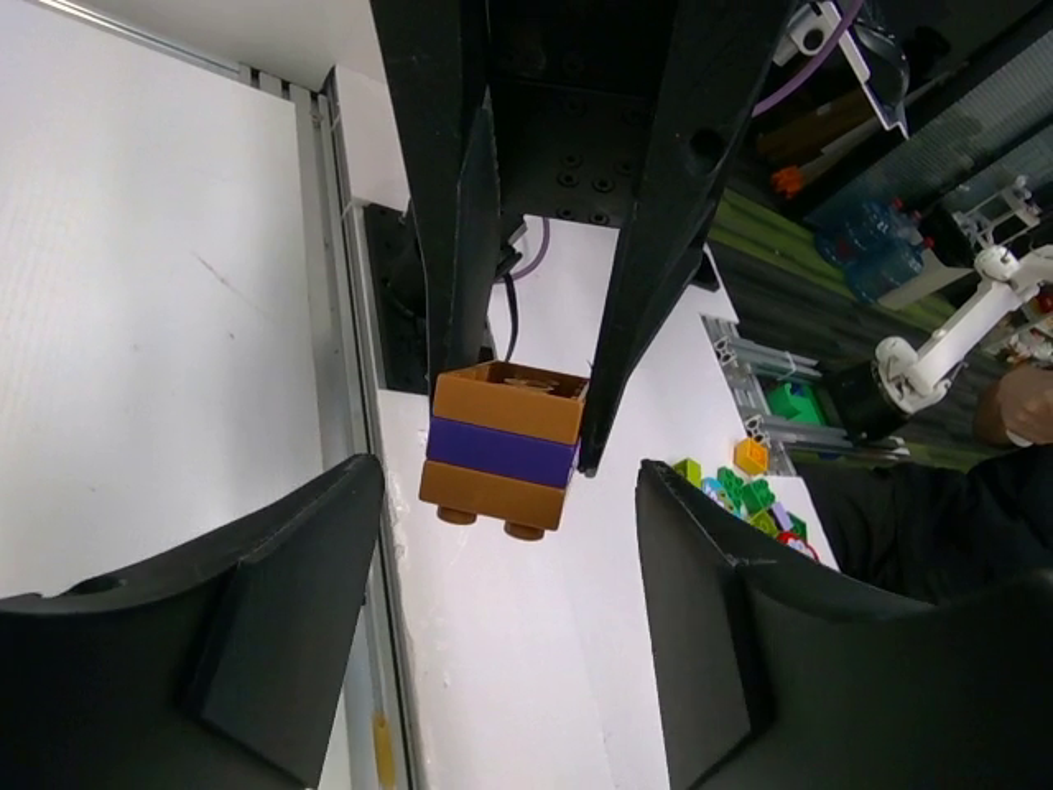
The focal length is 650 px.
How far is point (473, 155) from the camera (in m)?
0.145
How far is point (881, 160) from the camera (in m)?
4.086
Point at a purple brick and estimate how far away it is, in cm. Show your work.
Location: (466, 445)
Edge pixels: (427, 438), (571, 467)
Apparent size = √((571 − 427)² + (467 − 438)²) = 147 px
Physical size ≈ 3.2 cm
Depth = focal length × physical size / apparent size = 650 × 3.2 / 147 = 14.1 cm
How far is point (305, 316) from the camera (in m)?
0.509
